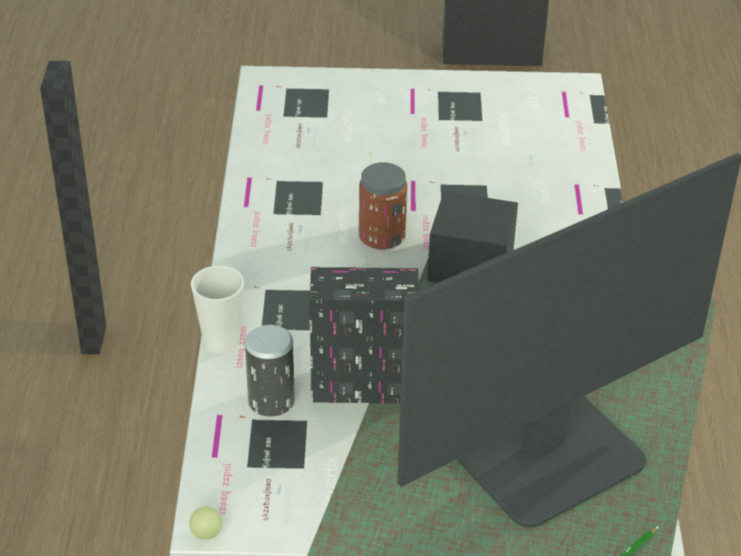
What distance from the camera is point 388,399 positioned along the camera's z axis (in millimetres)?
2143

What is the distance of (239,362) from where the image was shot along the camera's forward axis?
86.88 inches

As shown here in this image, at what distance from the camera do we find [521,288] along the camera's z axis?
5.899 feet

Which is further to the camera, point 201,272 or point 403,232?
point 403,232

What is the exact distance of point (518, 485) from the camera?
79.71 inches

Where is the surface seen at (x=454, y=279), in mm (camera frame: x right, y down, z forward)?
(95, 1, 1719)

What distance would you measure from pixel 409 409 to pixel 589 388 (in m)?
0.318

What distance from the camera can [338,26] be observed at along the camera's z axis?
15.033ft

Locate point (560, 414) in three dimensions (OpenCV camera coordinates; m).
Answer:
(0.254, 0.182, 2.032)

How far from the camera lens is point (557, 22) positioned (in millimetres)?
4620

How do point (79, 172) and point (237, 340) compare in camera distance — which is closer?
point (237, 340)

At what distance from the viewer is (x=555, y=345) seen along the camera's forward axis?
6.267 ft

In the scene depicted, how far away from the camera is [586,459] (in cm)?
206.0

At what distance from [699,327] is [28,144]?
248.5cm

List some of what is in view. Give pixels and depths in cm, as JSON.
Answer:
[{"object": "monitor", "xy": [558, 346], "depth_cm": 191.5}]

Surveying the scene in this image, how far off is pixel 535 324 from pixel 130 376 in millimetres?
1768

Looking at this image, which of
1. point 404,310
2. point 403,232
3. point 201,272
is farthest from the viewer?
point 403,232

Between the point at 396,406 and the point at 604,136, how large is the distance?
2.469 feet
